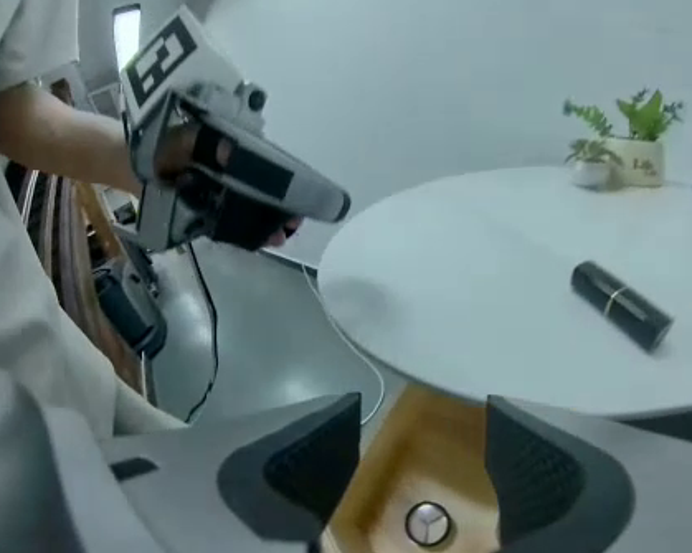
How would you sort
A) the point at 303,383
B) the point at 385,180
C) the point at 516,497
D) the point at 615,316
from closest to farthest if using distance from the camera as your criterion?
the point at 516,497
the point at 615,316
the point at 385,180
the point at 303,383

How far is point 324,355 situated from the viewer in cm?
127.6

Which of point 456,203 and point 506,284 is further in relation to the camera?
point 456,203

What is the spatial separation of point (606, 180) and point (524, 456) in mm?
439

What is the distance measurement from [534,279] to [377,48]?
888mm

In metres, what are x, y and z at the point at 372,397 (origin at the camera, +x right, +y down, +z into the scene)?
(0.091, 0.503, 0.991)

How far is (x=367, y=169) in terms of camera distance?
3.172ft

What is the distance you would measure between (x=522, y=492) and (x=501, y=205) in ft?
1.10

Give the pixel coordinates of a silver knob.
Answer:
[426, 524]

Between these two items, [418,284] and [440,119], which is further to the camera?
[440,119]

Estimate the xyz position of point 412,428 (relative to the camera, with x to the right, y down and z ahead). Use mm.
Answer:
(79, 208, 302)

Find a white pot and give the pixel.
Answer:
(635,164)

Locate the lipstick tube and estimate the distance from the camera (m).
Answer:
(620, 306), 0.089 m

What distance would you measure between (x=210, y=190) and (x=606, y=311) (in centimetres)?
28.8

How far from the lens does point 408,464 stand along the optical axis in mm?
274

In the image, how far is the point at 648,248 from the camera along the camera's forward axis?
0.403 feet

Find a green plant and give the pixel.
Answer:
(649, 118)

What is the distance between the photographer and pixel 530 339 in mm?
121

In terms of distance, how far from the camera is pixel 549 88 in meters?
0.36

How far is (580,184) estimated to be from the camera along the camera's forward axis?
0.26 metres

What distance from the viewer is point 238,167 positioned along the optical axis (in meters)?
0.14

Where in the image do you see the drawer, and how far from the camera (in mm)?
(402, 467), 274 mm
